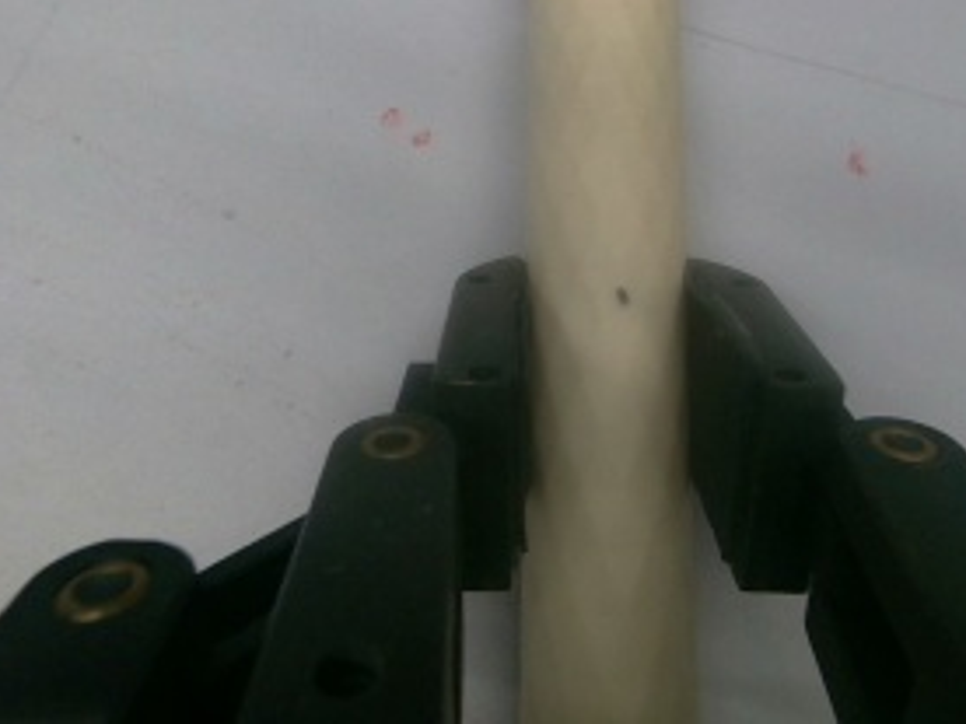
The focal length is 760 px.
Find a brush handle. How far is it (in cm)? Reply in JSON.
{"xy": [607, 148], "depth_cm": 9.2}
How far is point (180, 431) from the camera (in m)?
0.11
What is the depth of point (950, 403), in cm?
11.6
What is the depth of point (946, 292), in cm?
12.1
